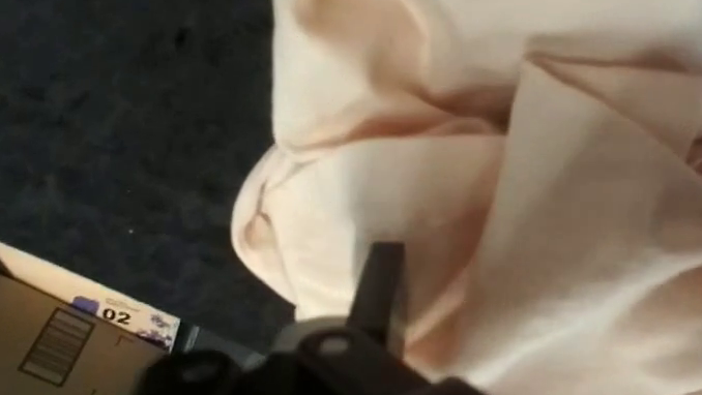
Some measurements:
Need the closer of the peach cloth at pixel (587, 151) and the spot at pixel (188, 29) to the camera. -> peach cloth at pixel (587, 151)
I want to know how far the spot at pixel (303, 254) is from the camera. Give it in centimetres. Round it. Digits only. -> 19
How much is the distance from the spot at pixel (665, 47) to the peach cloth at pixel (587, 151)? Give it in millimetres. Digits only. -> 28
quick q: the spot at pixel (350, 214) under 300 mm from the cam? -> yes
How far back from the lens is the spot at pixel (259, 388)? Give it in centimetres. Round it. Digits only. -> 12
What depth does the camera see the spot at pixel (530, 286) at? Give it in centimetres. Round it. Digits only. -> 16
